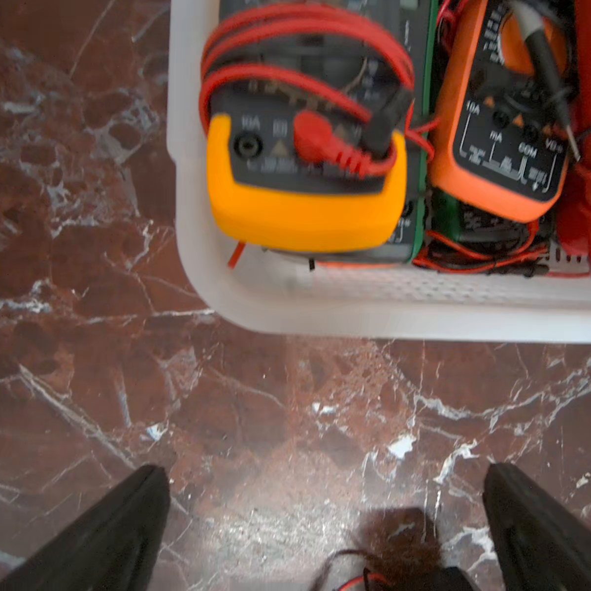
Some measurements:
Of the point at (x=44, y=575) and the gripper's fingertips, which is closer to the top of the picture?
The gripper's fingertips
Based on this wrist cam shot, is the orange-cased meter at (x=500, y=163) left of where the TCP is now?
Nope
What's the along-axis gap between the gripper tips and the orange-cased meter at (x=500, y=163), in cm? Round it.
Roughly 12cm
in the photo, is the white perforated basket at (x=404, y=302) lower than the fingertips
Nope
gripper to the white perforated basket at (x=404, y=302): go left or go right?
Right
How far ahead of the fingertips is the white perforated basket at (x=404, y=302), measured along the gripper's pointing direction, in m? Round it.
Roughly 0.06m
